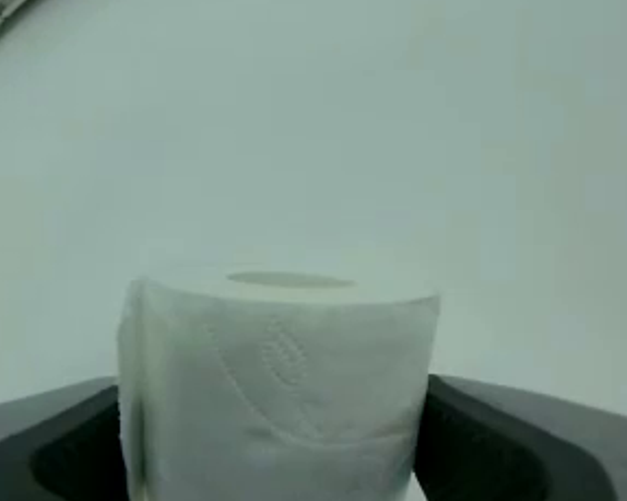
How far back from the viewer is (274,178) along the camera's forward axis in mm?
309

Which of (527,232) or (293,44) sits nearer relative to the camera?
(527,232)

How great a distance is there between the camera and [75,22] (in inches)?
25.01

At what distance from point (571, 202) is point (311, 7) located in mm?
373

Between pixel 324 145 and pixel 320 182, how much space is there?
0.130 feet

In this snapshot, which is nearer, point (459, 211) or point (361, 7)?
point (459, 211)

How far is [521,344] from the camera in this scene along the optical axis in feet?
0.709

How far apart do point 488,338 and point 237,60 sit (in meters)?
0.407

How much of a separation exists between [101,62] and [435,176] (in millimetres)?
636

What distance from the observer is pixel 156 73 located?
0.422 metres

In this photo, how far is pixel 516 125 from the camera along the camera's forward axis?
0.829ft

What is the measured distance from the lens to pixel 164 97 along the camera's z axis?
397 millimetres

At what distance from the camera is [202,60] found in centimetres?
39.7

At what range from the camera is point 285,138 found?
31.7 cm

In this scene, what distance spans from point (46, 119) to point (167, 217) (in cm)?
47.2

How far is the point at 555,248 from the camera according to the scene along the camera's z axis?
0.224m

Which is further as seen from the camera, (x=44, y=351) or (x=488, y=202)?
(x=44, y=351)

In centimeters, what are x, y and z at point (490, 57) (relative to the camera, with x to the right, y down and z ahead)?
(17.8, -18.2, 27.4)

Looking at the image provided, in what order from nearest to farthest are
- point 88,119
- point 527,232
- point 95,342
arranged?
point 527,232
point 95,342
point 88,119

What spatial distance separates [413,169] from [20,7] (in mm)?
2173

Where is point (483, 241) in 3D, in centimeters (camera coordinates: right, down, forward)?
(13.0, -0.5, 24.1)

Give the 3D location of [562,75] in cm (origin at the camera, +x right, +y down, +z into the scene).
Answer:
(23.9, -15.5, 24.9)

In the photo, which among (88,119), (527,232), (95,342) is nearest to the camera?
(527,232)
